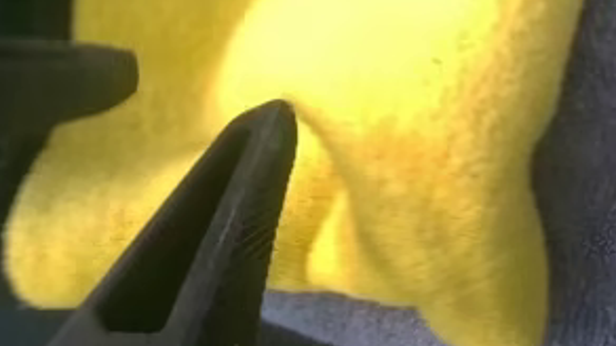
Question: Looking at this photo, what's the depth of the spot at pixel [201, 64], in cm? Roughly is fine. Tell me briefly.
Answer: Close to 16 cm.

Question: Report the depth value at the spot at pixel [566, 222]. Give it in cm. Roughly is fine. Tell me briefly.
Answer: Roughly 14 cm from the viewpoint.

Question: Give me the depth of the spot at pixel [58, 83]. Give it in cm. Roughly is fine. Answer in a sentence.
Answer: That's 14 cm.

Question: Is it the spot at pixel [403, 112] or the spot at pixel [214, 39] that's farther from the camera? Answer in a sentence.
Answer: That's the spot at pixel [214, 39].

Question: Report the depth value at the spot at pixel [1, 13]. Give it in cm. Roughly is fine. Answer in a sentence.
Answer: The spot at pixel [1, 13] sits about 18 cm away.

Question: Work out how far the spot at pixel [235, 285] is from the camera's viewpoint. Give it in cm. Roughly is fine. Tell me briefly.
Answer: Approximately 10 cm.

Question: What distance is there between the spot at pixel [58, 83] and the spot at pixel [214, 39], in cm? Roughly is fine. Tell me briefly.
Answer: About 4 cm apart.

